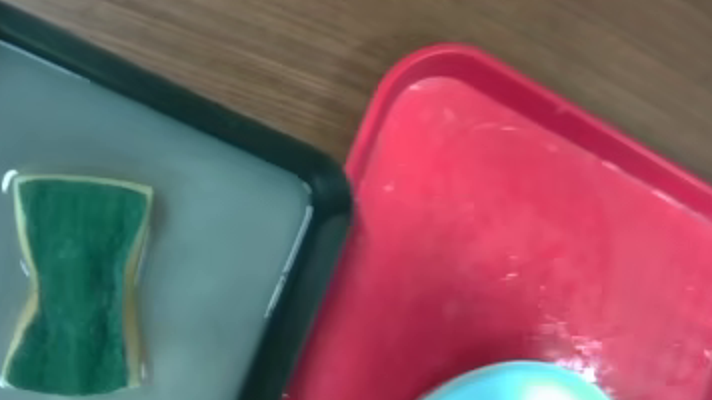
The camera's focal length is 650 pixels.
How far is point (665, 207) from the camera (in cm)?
40.1
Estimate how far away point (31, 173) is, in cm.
28.0
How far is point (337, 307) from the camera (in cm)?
33.1
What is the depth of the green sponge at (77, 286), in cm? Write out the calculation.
Actual span ≈ 8.8 cm
Edges: (70, 395), (85, 179)
Span in the image = sqrt((85 - 70)^2 + (395 - 179)^2) = 217 px
Depth = focal length * actual span / span in the image = 650 * 8.8 / 217 = 26.4 cm
